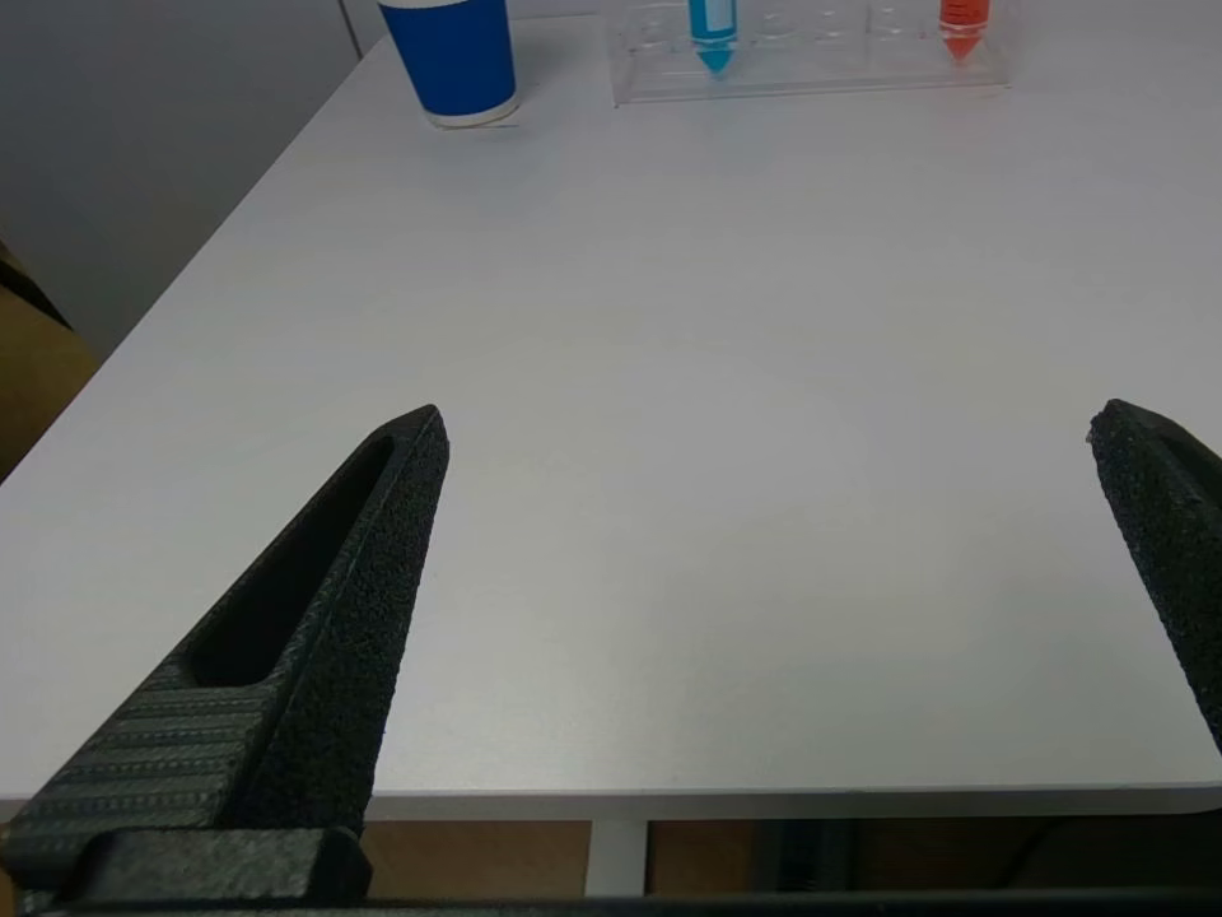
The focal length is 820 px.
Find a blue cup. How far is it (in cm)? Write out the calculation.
Position in the image: (453, 42)
Edge pixels: (405, 65), (512, 52)
Size in the image = √((512 − 405)² + (65 − 52)²) = 108 px
True size ≈ 6.3 cm
Distance = focal length × true size ÷ size in the image = 820 × 6.3 ÷ 108 = 47.8 cm
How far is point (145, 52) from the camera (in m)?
0.687
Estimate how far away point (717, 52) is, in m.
0.512
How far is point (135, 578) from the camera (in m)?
0.278
